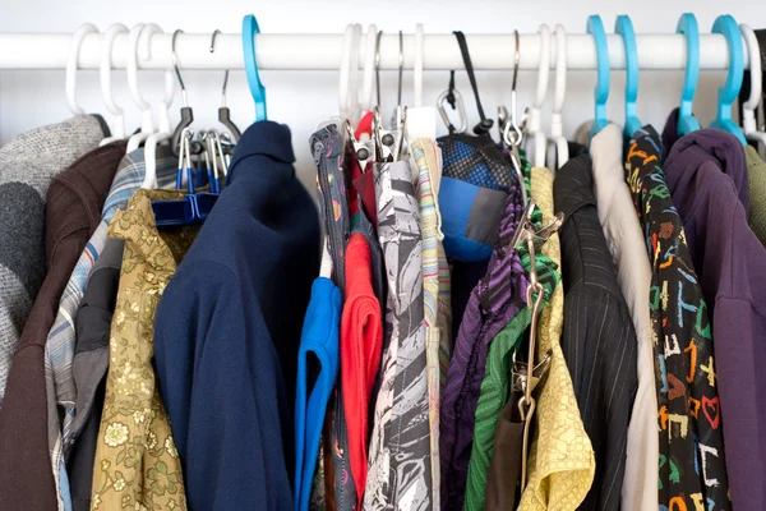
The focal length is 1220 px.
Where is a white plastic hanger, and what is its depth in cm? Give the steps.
Location: (161, 120)
Edges: (153, 187), (162, 32)
Size in the image = sqrt((162 - 153)**2 + (187 - 32)**2) = 155 px
Actual size ~ 12.6 cm
Distance from the camera = focal length * actual size / size in the image = 1220 * 12.6 / 155 = 99.2 cm
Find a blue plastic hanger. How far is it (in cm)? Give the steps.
Location: (732, 77)
Edges: (729, 15), (729, 132)
Size in the image = 132 - 15 = 117 px
Actual size ~ 9.5 cm
Distance from the camera = focal length * actual size / size in the image = 1220 * 9.5 / 117 = 99.1 cm
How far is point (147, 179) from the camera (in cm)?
98.5
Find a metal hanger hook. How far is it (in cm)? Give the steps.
Location: (513, 100)
Edges: (512, 144), (517, 31)
Size in the image = sqrt((517 - 512)**2 + (144 - 31)**2) = 113 px
Actual size ~ 9.1 cm
Distance from the camera = focal length * actual size / size in the image = 1220 * 9.1 / 113 = 98.2 cm
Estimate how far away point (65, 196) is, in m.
0.960
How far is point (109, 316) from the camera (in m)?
0.884
